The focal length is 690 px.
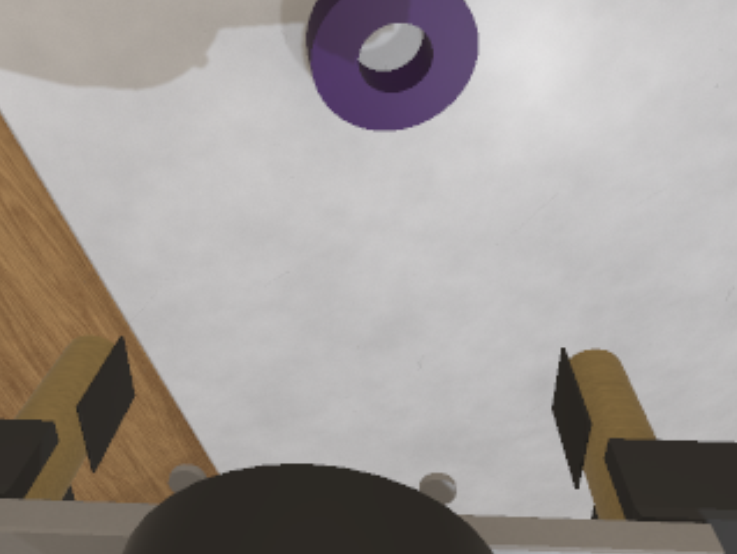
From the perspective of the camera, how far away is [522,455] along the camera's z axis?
0.601 metres

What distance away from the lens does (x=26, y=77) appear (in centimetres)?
28.4

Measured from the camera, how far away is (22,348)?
141.3 cm

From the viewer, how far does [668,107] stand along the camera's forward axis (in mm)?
355

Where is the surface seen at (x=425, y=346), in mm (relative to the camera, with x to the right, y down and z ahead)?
(38, 46, 465)

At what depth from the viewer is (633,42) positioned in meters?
0.323

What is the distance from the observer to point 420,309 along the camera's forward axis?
17.18 inches

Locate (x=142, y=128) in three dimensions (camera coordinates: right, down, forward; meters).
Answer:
(-0.102, -0.067, 0.310)

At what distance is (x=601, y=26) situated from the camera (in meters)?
0.314

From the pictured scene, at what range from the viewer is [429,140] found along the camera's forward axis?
343mm

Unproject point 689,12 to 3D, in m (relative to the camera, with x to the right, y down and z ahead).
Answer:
(0.149, -0.122, 0.316)

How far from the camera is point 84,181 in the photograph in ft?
1.068
